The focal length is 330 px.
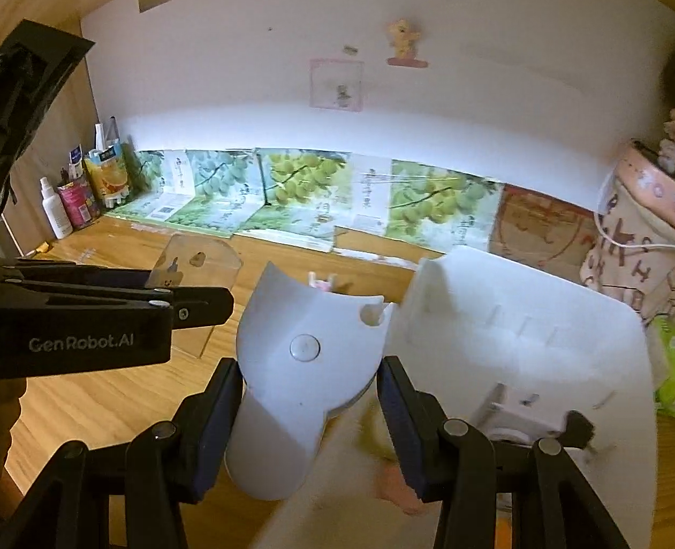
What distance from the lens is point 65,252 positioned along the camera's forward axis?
0.46 m

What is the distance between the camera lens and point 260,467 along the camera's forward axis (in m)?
0.09

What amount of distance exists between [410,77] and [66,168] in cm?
62.1

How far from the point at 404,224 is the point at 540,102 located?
0.27 meters

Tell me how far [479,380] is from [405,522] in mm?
152

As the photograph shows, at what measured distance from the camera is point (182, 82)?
43.7 cm

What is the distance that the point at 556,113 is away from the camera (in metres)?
0.31

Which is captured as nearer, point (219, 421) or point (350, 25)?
point (219, 421)

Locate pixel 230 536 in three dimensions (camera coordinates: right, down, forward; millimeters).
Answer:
(-75, 195, 179)

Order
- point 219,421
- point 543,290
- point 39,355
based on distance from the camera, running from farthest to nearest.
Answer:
point 543,290 → point 219,421 → point 39,355

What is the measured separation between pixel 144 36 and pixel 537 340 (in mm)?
737

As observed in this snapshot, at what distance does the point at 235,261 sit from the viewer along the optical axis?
0.551 feet

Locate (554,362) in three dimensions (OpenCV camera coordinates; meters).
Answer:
(0.238, 0.093, 0.295)

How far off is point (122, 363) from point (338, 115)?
0.42 m

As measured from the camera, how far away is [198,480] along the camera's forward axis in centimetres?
6.0

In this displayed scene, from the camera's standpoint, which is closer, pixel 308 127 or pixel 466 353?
pixel 466 353

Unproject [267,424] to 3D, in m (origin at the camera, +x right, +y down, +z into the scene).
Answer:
(-0.022, 0.047, 0.095)

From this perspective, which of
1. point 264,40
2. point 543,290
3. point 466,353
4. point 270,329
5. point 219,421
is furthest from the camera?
point 264,40

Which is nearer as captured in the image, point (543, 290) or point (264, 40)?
point (543, 290)

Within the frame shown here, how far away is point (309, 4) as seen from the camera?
31.9 centimetres

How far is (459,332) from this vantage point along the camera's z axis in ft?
1.09

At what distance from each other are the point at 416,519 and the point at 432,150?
1.331 feet

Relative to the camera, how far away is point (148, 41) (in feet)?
1.30
